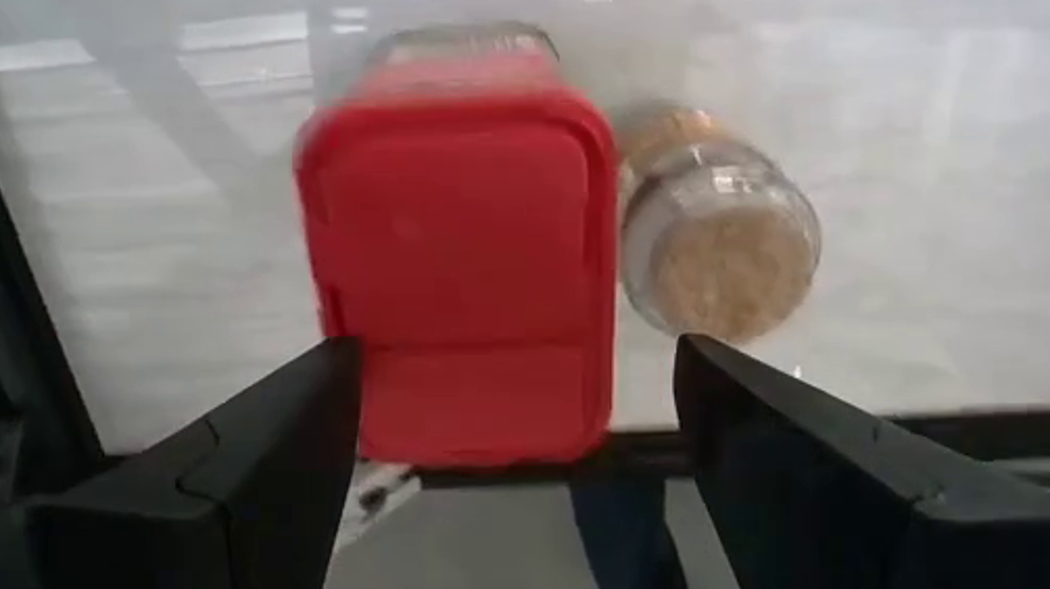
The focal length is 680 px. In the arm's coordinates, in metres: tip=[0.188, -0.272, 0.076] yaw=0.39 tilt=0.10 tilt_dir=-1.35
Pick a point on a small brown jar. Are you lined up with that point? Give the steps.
Small brown jar: at (714, 241)
Spot straight below the gripper: (526, 368)
Gap right in the picture ≈ 0.036 m
Gap up in the picture ≈ 0.012 m
Picture right, in the arm's axes = (cos(yaw), sin(yaw)) = (cos(0.39), sin(0.39)) = (0.925, 0.380)
Picture up, in the arm's axes = (-sin(yaw), cos(yaw)) = (-0.380, 0.925)
Move = gap right × picture right + gap up × picture up = 0.036 × (0.925, 0.380) + 0.012 × (-0.380, 0.925) = (0.029, 0.025) m
New position = tip + move = (0.188, -0.272) + (0.029, 0.025) = (0.217, -0.247) m
Distance to move = √(0.029² + 0.025²) = 0.038 m
Lined up (within 0.02 m)? 0.038 ≥ 0.02, so no
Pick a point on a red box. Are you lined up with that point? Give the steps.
Red box: at (460, 266)
Spot straight below the gripper: (526, 368)
Gap right in the picture ≈ -0.010 m
Gap up in the picture ≈ 0.019 m
Picture right, in the arm's axes = (cos(yaw), sin(yaw)) = (cos(0.39), sin(0.39)) = (0.925, 0.380)
Picture up, in the arm's axes = (-sin(yaw), cos(yaw)) = (-0.380, 0.925)
Move = gap right × picture right + gap up × picture up = -0.010 × (0.925, 0.380) + 0.019 × (-0.380, 0.925) = (-0.016, 0.014) m
New position = tip + move = (0.188, -0.272) + (-0.016, 0.014) = (0.172, -0.258) m
Distance to move = √((-0.016)² + 0.014²) = 0.021 m
Lined up (within 0.02 m)? 0.021 ≥ 0.02, so no
